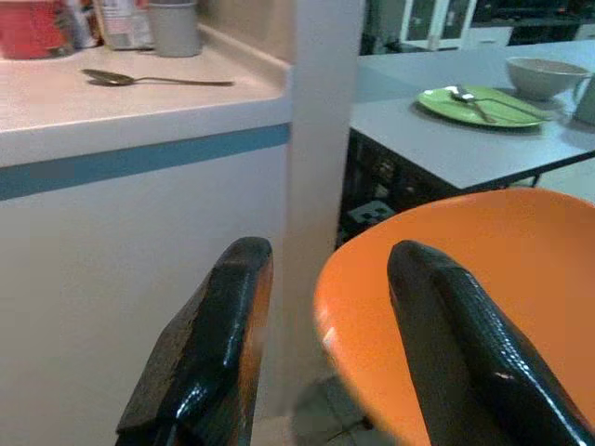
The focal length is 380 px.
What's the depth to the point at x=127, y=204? 465 mm.
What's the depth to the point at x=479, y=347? 61 mm.
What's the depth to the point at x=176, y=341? 63 mm.
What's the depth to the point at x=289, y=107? 485 mm.
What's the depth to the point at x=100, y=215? 455 mm.
